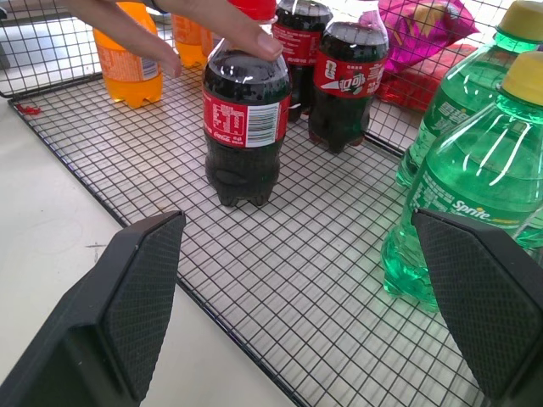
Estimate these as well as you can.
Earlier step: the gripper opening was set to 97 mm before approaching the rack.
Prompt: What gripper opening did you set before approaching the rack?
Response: 97 mm

Prompt: What depth would a depth sensor at the camera report for the surface at (132, 39)? (in inches) No need to be exact. Number only.
Response: 8

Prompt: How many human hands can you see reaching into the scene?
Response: There is one human hand in view.

Prompt: How far off is the cola bottle at (246, 119) from whoever took this picture? (in inches) No need to be exact. Number only.
Response: 9

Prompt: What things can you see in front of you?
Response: I can see dark cola bottles, green Sprite bottles, orange drink bottles, shiny pink and red packaging, a black wire mesh rack, a person's hand and the two dark gripper fingers.

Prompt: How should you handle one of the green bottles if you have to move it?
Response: Grip it gently around the middle and keep it upright so the soft plastic isn't crushed and it doesn't tip over.

